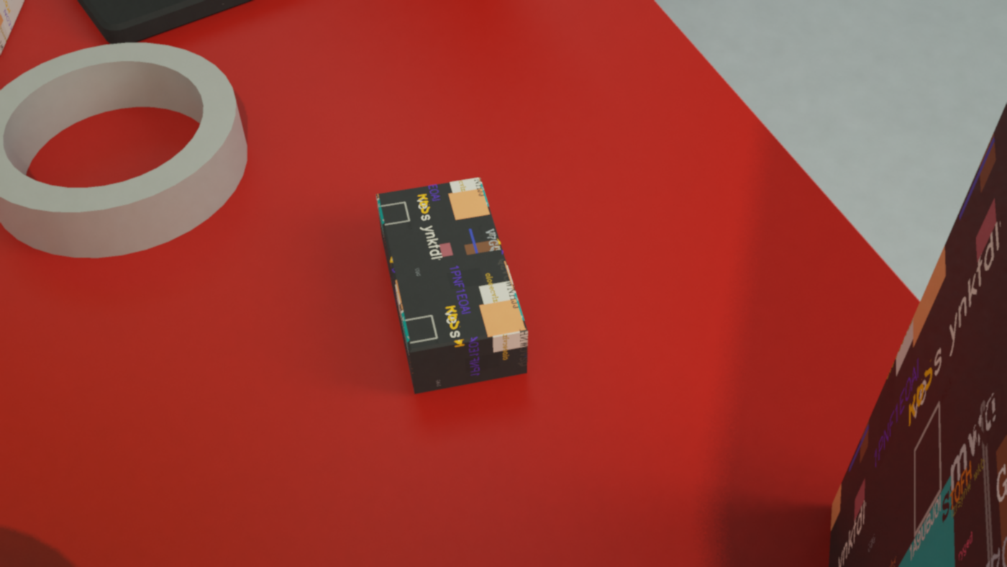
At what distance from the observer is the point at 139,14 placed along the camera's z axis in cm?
48.6

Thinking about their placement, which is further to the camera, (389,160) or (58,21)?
(58,21)

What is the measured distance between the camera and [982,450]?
18.6cm

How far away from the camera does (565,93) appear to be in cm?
46.5

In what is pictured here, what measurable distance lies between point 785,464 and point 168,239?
239mm

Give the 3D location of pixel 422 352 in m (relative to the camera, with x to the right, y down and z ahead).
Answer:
(-0.026, 0.022, 0.344)

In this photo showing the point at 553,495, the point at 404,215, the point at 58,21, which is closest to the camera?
the point at 553,495

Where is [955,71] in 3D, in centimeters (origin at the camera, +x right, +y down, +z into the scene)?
(83.7, -39.2, 198.7)

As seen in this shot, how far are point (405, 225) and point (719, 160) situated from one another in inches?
5.44

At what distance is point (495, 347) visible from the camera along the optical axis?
350 millimetres

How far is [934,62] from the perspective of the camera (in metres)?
2.005

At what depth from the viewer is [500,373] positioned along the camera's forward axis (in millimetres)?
361

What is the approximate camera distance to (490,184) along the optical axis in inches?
16.83

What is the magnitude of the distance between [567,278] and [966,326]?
0.638 feet

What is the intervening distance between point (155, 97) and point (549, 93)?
6.61 inches

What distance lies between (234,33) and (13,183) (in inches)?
5.52

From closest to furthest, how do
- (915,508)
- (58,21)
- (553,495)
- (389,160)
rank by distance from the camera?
(915,508), (553,495), (389,160), (58,21)

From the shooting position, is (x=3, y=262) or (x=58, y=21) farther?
(x=58, y=21)

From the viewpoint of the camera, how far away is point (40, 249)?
40.5 cm

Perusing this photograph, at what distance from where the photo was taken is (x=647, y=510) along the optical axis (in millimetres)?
330

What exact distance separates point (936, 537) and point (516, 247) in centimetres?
22.3

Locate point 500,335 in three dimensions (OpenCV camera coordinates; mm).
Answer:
(-1, 17, 346)

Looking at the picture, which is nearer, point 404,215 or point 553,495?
point 553,495
